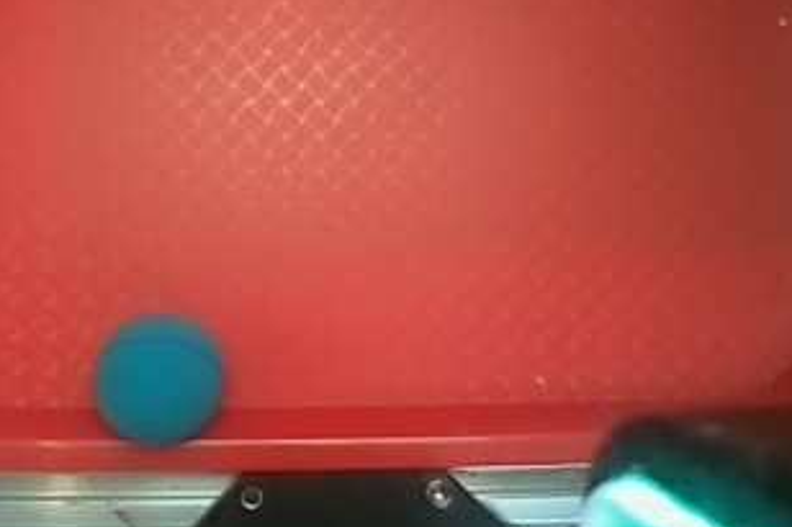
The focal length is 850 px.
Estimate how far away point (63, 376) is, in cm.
27.8
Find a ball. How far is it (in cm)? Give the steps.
Position in the image: (160, 379)
Opposite edges: (158, 314), (158, 446)
Size in pixels = 446 − 314 = 132 px
Physical size ≈ 3.9 cm
Distance = focal length × physical size / size in pixels = 850 × 3.9 / 132 = 25.1 cm
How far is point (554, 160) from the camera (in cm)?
28.5
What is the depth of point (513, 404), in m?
0.28
